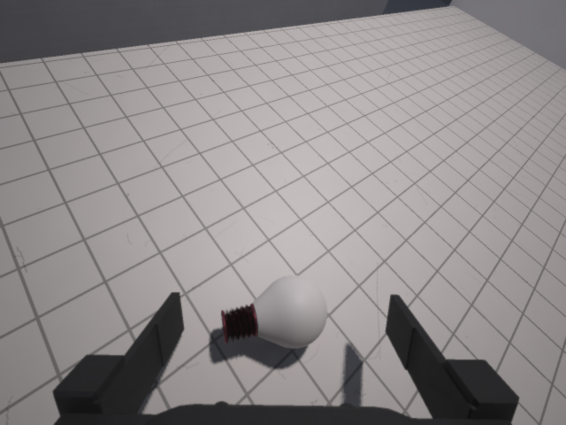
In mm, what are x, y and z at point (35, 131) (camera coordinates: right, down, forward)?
(-188, -62, 190)

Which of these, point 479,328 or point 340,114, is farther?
point 340,114

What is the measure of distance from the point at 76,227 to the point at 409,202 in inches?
10.35

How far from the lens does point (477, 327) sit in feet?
0.596

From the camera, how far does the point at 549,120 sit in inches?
15.83

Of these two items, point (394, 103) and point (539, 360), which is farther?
point (394, 103)

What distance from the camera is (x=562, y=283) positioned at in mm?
222

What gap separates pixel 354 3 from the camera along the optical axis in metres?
0.702

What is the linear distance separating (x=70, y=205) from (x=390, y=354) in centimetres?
23.0

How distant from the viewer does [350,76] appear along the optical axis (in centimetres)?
34.0

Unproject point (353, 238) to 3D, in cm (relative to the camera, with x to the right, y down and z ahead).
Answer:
(5.6, 2.1, 20.0)

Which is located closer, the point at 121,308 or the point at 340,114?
the point at 121,308

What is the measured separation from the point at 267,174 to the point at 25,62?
24.3 cm

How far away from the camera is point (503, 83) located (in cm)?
44.5

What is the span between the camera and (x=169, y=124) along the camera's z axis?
0.731 feet

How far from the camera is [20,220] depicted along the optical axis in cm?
15.4

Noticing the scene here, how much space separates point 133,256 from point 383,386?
6.76 inches
